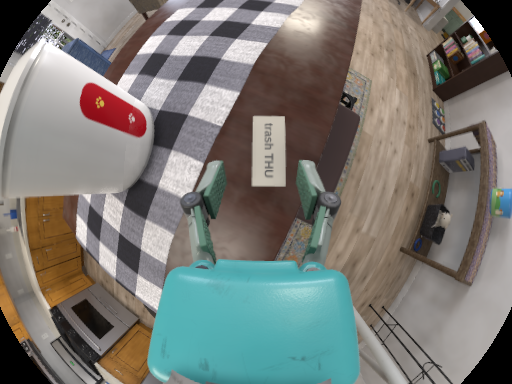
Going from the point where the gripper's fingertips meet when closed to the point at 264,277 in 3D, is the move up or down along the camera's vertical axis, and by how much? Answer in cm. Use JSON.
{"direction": "down", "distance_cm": 3.9}

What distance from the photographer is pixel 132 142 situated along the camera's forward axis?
180mm

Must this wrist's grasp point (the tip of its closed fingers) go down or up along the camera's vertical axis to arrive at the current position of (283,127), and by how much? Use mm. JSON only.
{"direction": "up", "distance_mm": 80}

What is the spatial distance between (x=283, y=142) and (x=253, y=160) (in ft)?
0.158

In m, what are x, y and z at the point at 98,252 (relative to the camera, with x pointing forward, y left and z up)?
(0.252, 0.364, -0.140)

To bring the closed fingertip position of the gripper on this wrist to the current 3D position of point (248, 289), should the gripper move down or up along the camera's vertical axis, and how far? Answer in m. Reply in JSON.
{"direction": "down", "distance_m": 0.042}

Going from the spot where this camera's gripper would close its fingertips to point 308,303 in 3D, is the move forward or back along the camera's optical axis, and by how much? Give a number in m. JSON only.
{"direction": "back", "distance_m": 0.092}

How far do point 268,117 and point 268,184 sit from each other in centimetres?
9.5

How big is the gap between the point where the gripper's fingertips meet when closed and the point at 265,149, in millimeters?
101

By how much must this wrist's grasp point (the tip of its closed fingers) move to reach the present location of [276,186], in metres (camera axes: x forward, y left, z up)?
(0.091, -0.024, -0.003)

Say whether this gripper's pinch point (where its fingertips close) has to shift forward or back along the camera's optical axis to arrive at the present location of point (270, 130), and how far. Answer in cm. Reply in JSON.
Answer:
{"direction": "forward", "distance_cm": 8.8}

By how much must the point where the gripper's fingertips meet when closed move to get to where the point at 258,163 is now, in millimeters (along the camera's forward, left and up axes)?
(90, 1, 28)

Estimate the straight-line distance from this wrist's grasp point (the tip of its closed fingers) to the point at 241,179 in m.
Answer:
0.097

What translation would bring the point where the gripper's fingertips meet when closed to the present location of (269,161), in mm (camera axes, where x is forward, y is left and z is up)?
(89, -14, 31)

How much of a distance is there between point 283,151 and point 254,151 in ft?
0.129

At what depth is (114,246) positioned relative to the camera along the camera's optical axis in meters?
0.247

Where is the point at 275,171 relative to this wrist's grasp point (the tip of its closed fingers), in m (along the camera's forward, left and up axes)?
(0.089, -0.022, 0.017)

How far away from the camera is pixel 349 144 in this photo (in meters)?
0.488

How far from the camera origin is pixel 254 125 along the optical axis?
8.84 inches

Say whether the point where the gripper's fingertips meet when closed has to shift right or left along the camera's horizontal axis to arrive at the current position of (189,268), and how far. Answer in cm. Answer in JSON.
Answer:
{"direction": "left", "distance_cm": 2.9}
